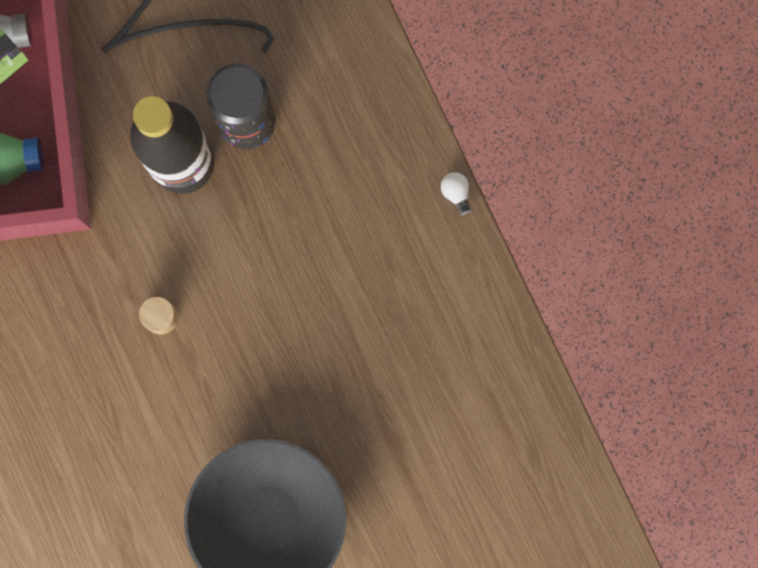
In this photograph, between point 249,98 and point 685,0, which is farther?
point 685,0

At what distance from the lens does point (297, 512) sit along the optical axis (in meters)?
1.617

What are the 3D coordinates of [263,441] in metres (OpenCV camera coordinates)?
(-0.103, 0.141, 1.580)

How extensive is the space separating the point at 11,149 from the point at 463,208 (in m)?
0.414

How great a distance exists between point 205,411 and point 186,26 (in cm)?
36.0

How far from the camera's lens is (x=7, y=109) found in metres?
1.653

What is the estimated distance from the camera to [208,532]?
1600mm

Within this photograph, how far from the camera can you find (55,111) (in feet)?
5.184

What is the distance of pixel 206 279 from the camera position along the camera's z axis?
5.385 feet

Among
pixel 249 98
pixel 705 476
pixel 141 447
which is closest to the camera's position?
pixel 249 98

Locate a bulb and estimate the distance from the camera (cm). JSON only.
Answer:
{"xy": [457, 191], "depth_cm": 162.6}

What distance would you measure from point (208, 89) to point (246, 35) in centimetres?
15.5

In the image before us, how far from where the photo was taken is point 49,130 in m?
1.651

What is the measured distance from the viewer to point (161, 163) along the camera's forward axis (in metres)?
1.500

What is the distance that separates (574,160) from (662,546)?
510mm

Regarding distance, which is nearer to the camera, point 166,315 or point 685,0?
point 166,315

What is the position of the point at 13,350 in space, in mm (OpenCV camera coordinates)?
(-336, 61, 1634)

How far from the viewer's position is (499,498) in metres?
1.623
